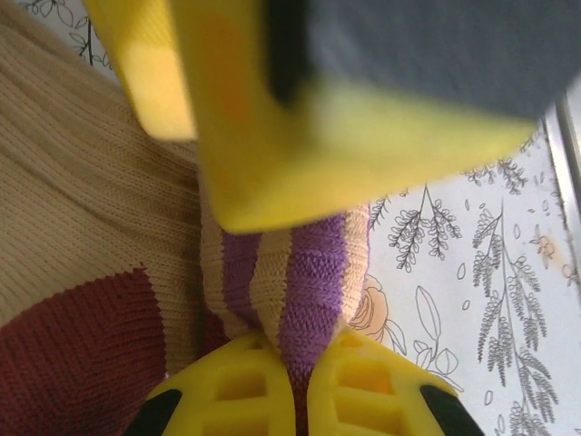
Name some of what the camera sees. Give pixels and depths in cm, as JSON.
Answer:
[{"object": "striped cuff", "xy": [291, 272], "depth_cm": 7.6}]

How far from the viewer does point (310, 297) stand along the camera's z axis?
0.074 meters

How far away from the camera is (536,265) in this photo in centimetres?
15.4

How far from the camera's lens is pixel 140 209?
0.101 meters

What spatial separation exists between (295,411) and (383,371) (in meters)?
0.019

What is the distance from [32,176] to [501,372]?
17.4cm

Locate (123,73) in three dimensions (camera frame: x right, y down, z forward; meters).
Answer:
(-0.035, -0.030, 0.071)

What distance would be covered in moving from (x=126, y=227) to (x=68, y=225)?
1.5 cm

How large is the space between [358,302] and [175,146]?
0.229 feet

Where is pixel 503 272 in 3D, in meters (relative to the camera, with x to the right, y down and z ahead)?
(0.088, 0.023, 0.148)

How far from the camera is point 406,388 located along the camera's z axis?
62mm

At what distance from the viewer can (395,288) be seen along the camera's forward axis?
5.21 inches

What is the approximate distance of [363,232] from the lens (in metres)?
0.084

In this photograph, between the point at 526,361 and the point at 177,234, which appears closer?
the point at 177,234

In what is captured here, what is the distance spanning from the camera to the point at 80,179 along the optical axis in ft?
0.326

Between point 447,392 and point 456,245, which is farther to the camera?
point 456,245

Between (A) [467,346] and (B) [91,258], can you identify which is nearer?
(B) [91,258]

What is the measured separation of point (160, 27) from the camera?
6.9 centimetres
